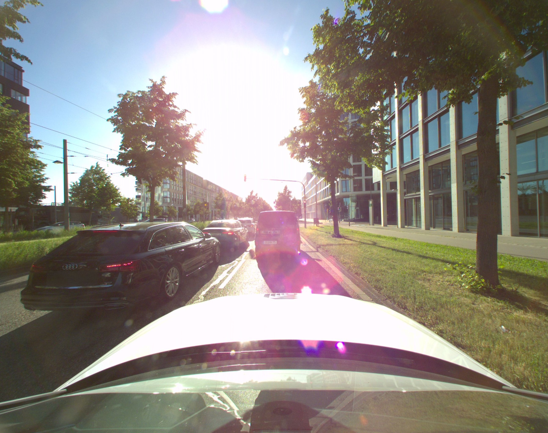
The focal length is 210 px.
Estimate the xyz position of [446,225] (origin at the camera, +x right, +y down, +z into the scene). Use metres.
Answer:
(21.33, 1.28, 25.89)

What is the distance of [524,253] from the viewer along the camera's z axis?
7726 mm

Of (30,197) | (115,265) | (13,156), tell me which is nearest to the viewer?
(115,265)

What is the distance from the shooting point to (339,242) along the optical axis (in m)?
10.5

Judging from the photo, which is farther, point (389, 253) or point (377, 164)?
point (377, 164)

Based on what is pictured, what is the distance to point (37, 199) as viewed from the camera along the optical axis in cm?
2636

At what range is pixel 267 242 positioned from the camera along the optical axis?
7.59 meters

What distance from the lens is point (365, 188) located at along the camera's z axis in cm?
4792

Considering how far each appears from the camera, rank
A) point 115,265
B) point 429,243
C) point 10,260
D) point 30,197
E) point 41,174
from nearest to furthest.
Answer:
point 115,265, point 10,260, point 429,243, point 30,197, point 41,174

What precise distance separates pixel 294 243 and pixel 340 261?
73.5 inches

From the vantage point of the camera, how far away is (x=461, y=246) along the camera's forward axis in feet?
32.5

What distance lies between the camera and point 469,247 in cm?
959

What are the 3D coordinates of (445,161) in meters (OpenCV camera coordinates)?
(16.88, -5.33, 20.68)

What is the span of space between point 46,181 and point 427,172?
45.8 m

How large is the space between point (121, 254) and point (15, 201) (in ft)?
118

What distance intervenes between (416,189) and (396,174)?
324 cm

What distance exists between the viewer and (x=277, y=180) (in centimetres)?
2372

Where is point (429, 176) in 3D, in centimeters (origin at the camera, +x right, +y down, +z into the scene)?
(1509, -379, 2039)

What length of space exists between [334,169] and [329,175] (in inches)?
20.9

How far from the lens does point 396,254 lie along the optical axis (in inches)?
292

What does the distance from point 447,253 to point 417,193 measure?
65.6 feet

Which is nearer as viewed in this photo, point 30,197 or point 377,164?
point 377,164

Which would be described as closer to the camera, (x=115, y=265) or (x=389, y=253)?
(x=115, y=265)
